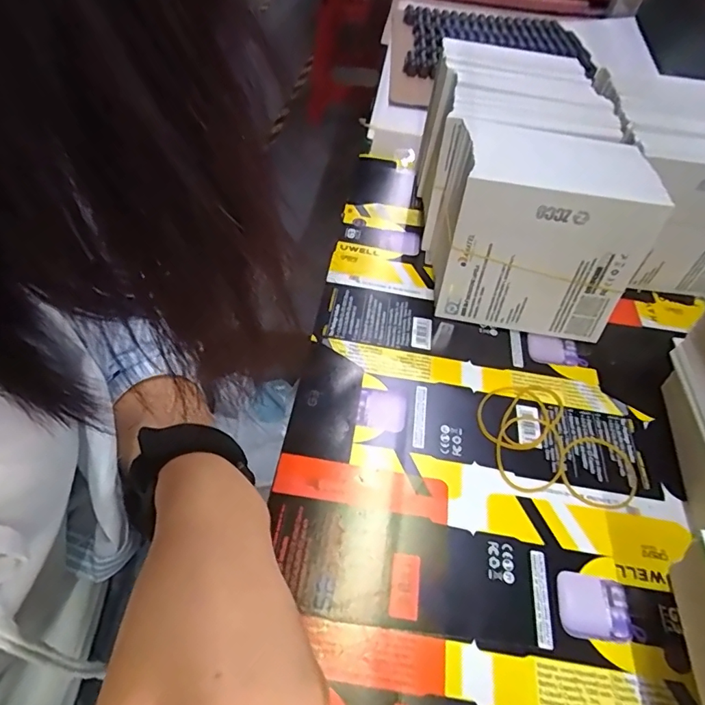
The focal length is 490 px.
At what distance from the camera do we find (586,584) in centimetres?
25.7

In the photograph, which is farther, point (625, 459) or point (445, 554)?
point (625, 459)

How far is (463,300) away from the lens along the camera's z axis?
0.36m

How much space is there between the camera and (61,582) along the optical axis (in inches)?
10.77

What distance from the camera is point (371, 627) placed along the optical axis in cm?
23.6

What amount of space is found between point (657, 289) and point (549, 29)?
0.65m

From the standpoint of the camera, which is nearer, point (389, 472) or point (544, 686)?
point (544, 686)

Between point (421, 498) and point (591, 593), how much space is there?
3.90 inches

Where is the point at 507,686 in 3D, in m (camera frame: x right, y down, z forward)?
(0.072, 0.154, 0.224)

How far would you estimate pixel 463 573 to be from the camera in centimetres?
25.7

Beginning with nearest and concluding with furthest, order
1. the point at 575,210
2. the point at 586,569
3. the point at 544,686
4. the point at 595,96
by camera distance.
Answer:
the point at 544,686
the point at 586,569
the point at 575,210
the point at 595,96

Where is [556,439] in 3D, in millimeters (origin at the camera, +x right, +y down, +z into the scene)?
(130, 55, 310)

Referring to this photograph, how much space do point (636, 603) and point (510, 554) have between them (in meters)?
0.07

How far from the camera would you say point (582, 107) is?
371mm

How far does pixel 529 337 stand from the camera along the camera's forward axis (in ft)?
1.21

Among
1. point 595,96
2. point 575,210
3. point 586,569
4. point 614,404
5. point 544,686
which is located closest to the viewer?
point 544,686

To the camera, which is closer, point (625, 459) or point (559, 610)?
point (559, 610)

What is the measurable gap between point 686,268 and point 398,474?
0.961 ft

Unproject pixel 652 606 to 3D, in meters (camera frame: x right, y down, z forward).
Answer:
(0.156, 0.132, 0.252)

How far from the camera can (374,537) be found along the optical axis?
10.35 inches

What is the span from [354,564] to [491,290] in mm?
208

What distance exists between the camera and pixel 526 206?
0.30 metres

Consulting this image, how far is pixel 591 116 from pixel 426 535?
325 millimetres
